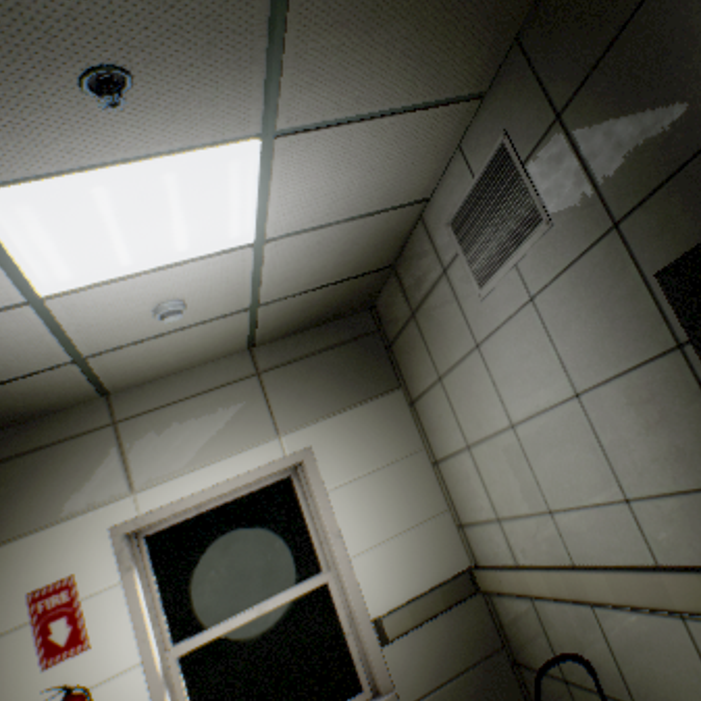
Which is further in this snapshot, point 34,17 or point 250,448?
point 250,448

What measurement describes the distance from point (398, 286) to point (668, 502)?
8.68 feet

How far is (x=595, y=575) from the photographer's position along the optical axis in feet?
10.8

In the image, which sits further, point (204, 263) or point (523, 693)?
point (523, 693)

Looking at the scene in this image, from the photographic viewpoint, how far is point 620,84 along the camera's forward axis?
6.53 ft

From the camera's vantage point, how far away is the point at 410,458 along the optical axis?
538 centimetres

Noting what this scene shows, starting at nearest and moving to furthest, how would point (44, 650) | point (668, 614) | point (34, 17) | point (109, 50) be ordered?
point (34, 17)
point (109, 50)
point (668, 614)
point (44, 650)

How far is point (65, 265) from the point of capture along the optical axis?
3.07m

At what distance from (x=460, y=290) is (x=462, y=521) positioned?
6.82 feet

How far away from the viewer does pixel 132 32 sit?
1852 millimetres

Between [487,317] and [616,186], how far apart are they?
1.45 meters

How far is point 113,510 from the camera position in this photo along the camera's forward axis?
504cm

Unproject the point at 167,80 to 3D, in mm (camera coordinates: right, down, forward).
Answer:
(-556, -846, 2087)

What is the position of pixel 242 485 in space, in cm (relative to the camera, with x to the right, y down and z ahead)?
(-71, 90, 520)

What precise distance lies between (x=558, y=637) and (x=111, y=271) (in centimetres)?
321

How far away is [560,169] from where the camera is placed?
2.48m

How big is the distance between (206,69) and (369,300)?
3.34 meters

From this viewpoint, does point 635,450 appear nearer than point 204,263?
Yes

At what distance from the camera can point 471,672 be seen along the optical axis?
5.05 metres

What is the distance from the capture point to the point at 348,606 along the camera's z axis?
203 inches

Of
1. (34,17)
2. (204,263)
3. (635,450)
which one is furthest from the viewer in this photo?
(204,263)

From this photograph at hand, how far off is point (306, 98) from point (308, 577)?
12.4ft

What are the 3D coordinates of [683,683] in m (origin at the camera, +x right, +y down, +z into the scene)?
(1.45, 1.42, 2.94)
